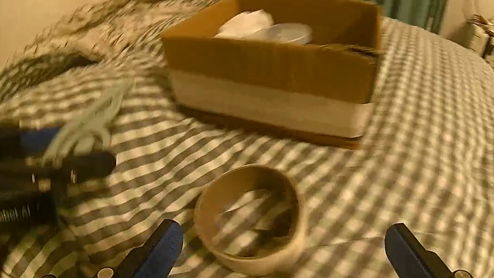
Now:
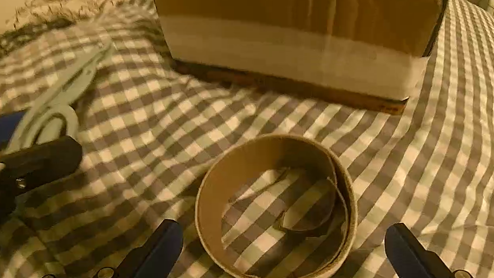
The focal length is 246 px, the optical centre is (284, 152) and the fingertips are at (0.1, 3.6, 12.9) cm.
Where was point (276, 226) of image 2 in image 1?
[252, 229]
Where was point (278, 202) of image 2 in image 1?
[254, 213]
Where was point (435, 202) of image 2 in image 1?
[375, 213]
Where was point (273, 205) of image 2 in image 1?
[250, 215]
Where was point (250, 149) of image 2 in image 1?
[235, 175]
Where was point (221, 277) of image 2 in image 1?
[212, 264]
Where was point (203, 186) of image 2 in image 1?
[202, 199]
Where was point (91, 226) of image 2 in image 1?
[114, 227]
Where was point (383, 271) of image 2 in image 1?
[329, 262]
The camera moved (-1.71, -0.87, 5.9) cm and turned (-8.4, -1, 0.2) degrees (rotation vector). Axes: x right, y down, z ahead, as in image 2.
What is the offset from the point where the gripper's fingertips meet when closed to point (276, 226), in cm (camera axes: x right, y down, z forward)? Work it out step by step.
Match in image 1: (252, 229)
Lens distortion: small
With the camera's turn undone = (252, 229) rotated by (8.4, 1, -0.2) degrees = (258, 191)
Disparity in y = 191 - 226 = -35 px
Pixels from centre = 191 - 152 = 39 px
Depth = (focal length * move down - pixels from centre * move ahead) / disparity = (246 * (-0.87) - 39 * 5.9) / (-35) = (-214.02 - 230.1) / (-35) = -444.12 / (-35) = 12.7 cm
Right of the camera: about -0.4 cm
Down from the camera: about 4.0 cm
Offset = (right, down, depth) - fingertips = (-0.4, 4.0, 12.7) - (0.1, 3.6, 12.9) = (-0.5, 0.4, -0.2) cm
If I closed now, would that point be between the fingertips? yes
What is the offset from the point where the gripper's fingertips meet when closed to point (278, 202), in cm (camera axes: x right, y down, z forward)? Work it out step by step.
Match in image 1: (254, 213)
Lens distortion: small
With the camera's turn undone = (254, 213) rotated by (8.4, 1, -0.2) degrees = (259, 176)
Disparity in y = 176 - 202 = -26 px
Pixels from centre = 176 - 152 = 24 px
Depth = (focal length * move down - pixels from centre * move ahead) / disparity = (246 * (-0.87) - 24 * 5.9) / (-26) = (-214.02 - 141.6) / (-26) = -355.62 / (-26) = 13.7 cm
Right of the camera = (x - centre x) * depth / focal length = (278 - 284) * 13.7 / 246 = -0.3 cm
Down from the camera = (y - centre y) * depth / focal length = (202 - 152) * 13.7 / 246 = 2.8 cm
Offset = (right, down, depth) - fingertips = (-0.3, 2.8, 13.7) - (0.1, 3.6, 12.9) = (-0.4, -0.8, 0.8) cm
If I closed now, would that point be between the fingertips? maybe
